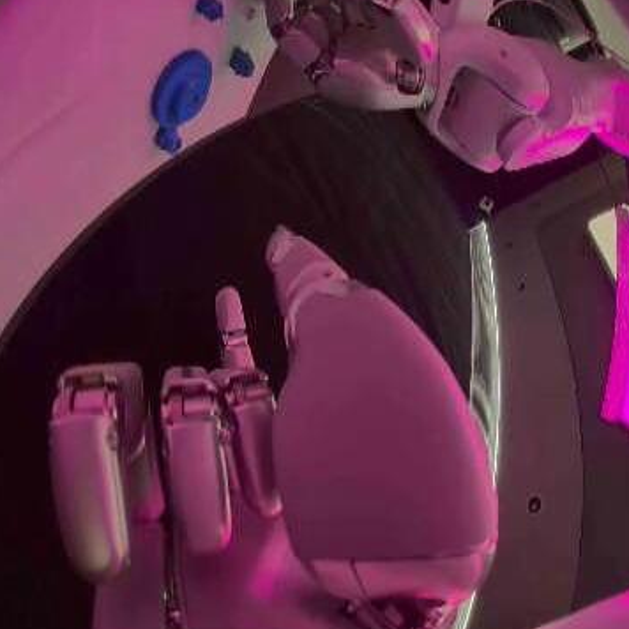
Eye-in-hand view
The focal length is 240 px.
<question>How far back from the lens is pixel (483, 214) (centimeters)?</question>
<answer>202.8 cm.</answer>
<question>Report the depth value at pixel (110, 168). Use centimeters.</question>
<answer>14.1 cm.</answer>
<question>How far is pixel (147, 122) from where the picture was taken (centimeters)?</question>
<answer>14.9 cm.</answer>
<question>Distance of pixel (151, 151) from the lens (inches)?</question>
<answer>7.0 in.</answer>
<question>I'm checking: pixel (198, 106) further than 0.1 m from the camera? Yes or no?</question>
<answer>Yes.</answer>
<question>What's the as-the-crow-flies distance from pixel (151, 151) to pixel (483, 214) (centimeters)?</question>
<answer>271.8 cm.</answer>
